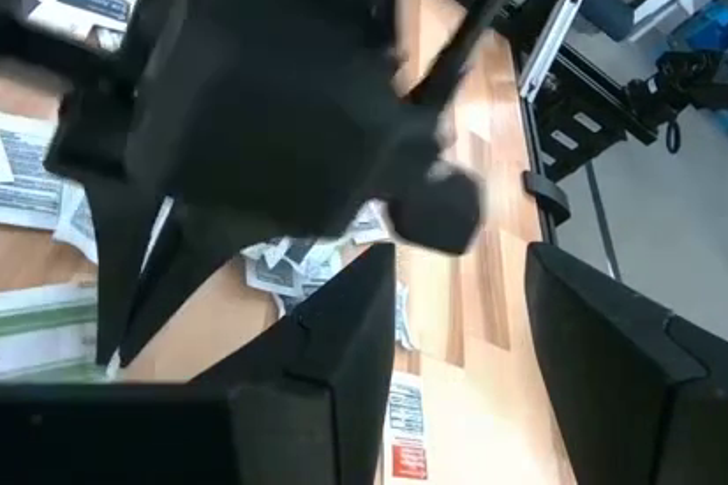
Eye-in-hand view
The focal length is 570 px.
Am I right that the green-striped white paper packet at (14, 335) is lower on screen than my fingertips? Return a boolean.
true
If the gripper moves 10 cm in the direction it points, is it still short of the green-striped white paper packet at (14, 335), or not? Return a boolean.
false
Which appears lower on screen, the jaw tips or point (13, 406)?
point (13, 406)
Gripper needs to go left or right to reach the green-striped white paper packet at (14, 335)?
left
